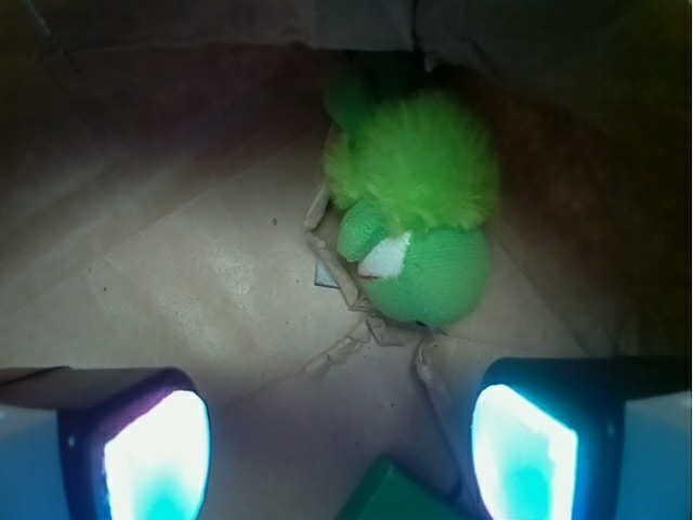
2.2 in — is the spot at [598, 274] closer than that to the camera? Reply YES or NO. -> NO
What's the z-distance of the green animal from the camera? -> In this image, the depth of the green animal is roughly 3.2 in.
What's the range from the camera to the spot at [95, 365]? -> The image puts the spot at [95, 365] at a depth of 4.0 in.
